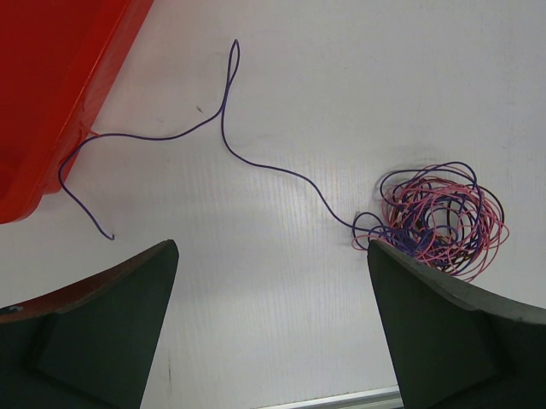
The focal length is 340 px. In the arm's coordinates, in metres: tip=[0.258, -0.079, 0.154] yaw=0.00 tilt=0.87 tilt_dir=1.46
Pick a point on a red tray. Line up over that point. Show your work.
Red tray: at (65, 47)
Where the gripper would land: (252, 225)
Offset right in the image ≈ -0.147 m
Offset up in the image ≈ 0.143 m
Image right, in the arm's axes = (cos(yaw), sin(yaw)) = (cos(0.00), sin(0.00)) = (1.000, 0.000)
Image up, in the arm's axes = (-sin(yaw), cos(yaw)) = (0.000, 1.000)
Move = offset right · image right + offset up · image up = -0.147 · (1.000, 0.000) + 0.143 · (0.000, 1.000) = (-0.147, 0.143) m
New position = tip + move = (0.258, -0.079) + (-0.147, 0.143) = (0.111, 0.064) m
Length of the move = √((-0.147)² + 0.143²) = 0.205 m
Lined up to begin with (within 0.02 m)? 0.205 ≥ 0.02, so no
